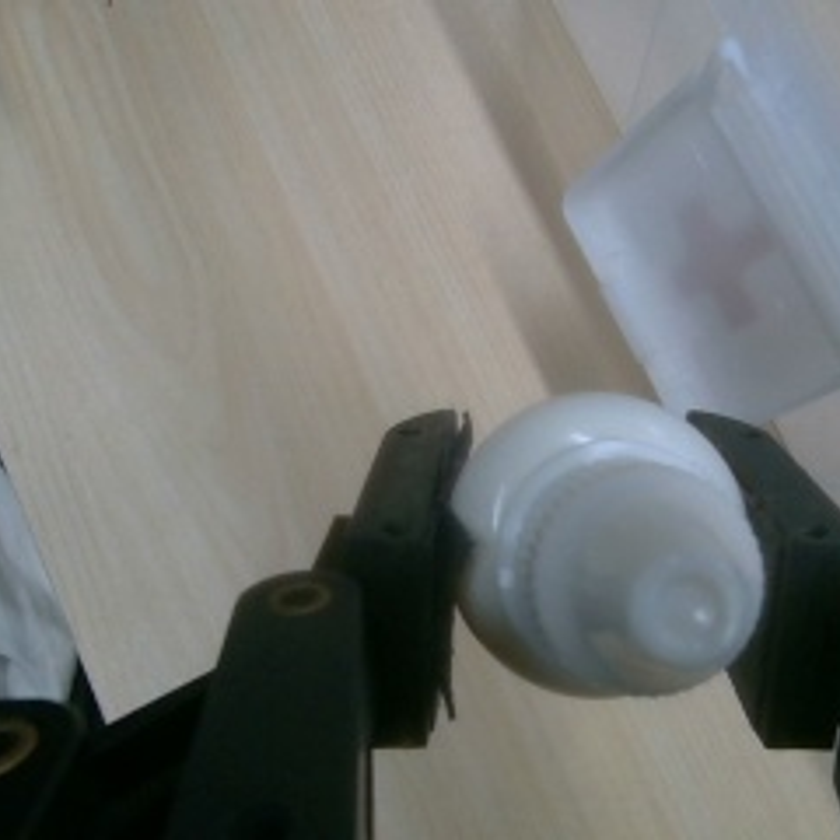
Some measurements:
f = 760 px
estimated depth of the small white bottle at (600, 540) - 0.07 metres
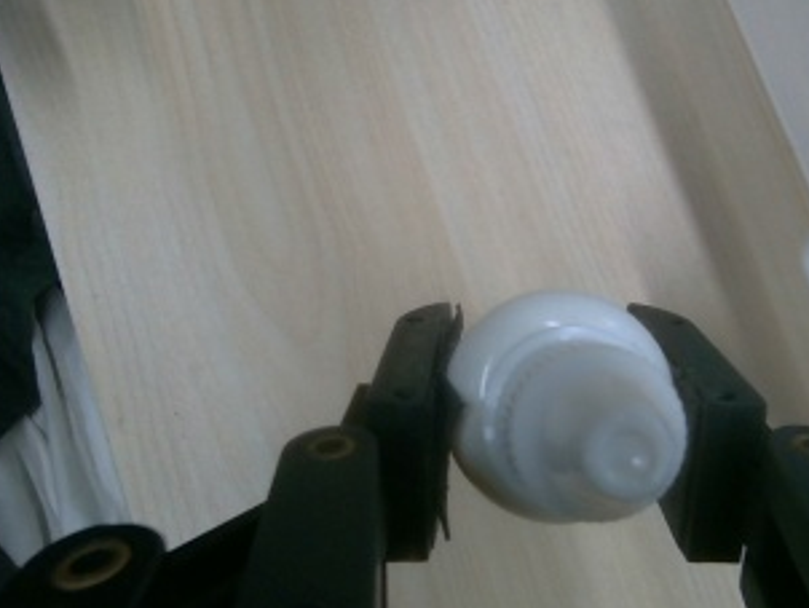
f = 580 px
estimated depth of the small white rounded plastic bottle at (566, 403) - 0.07 metres
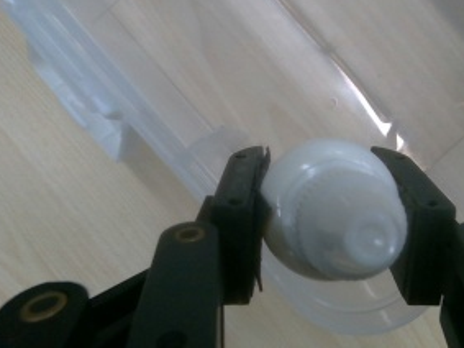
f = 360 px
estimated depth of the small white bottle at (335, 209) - 0.07 metres
